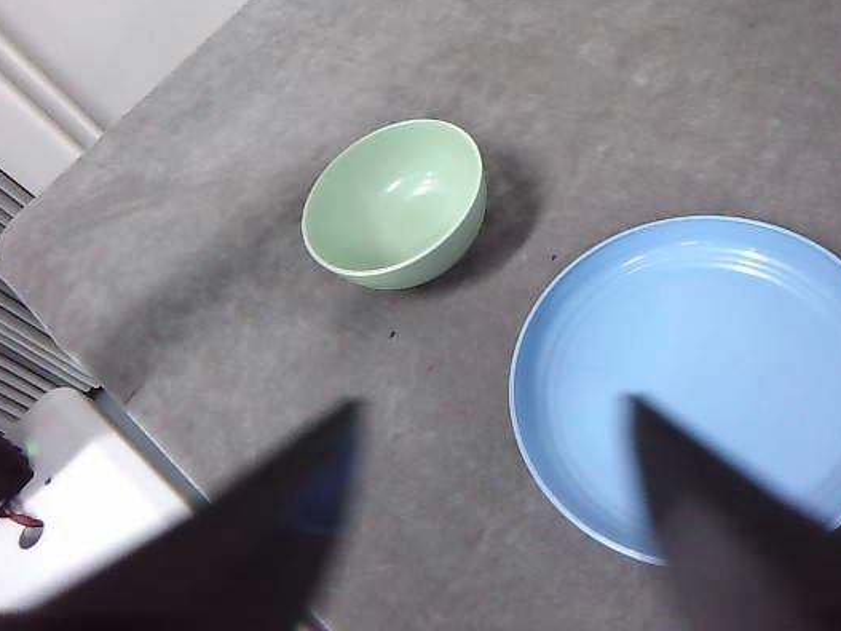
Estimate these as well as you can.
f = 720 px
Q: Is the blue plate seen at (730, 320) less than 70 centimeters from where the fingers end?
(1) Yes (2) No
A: (1)
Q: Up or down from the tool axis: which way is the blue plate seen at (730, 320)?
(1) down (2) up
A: (1)
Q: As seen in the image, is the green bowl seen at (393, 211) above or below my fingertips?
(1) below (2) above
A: (2)
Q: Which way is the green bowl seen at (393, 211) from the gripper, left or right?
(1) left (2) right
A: (1)
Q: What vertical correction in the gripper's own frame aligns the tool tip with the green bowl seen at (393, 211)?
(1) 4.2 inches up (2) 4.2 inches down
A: (2)
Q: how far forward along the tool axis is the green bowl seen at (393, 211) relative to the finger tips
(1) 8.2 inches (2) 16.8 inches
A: (2)
